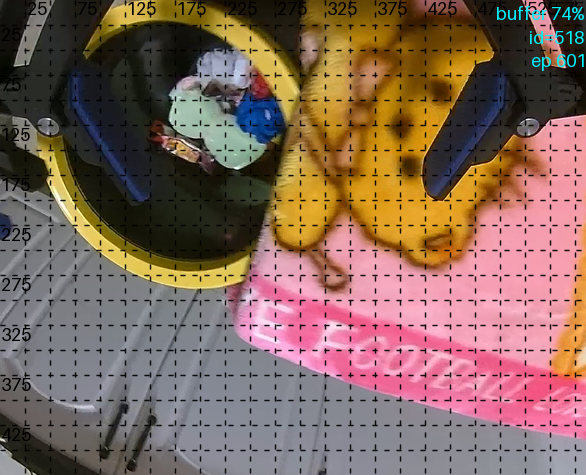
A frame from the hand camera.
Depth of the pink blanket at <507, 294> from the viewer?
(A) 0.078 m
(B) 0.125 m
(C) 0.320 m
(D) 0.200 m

D

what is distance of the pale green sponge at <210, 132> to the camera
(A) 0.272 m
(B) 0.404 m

B

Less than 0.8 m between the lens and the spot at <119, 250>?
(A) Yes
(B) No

A

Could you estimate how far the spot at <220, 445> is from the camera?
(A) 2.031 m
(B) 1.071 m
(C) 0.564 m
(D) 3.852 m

C

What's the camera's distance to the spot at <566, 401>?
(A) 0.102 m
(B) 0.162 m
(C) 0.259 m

C

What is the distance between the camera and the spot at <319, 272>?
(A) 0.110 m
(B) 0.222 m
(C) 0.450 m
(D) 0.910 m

B

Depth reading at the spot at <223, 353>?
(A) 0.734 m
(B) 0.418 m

A

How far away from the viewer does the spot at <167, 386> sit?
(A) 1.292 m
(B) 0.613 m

B

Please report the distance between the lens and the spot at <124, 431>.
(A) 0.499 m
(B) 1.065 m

A

